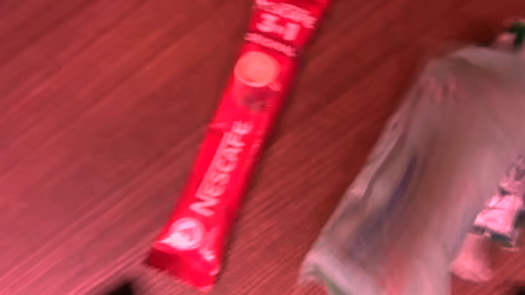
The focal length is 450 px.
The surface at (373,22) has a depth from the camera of 0.220 meters.
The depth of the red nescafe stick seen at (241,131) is 0.217 meters.
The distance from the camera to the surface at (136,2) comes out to 0.249 meters.
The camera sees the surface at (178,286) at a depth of 0.227 meters.
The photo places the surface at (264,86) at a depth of 0.215 meters.
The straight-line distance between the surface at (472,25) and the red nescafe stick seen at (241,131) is 0.126 meters.
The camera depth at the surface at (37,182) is 0.249 meters.
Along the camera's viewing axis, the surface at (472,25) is 0.210 meters out.
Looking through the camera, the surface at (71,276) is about 0.240 meters away.
